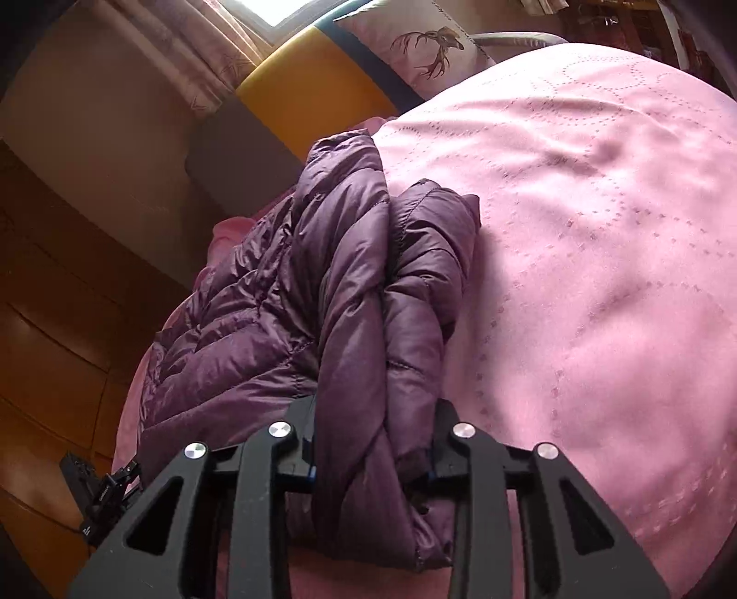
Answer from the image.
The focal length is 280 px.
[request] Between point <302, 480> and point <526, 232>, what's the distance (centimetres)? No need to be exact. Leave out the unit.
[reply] 16
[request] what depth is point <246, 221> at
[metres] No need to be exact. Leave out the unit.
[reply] 0.93
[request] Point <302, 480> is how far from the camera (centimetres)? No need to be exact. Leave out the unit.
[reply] 6
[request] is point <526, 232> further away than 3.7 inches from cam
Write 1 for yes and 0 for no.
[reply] 1
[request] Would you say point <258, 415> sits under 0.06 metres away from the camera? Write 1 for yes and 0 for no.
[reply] 0
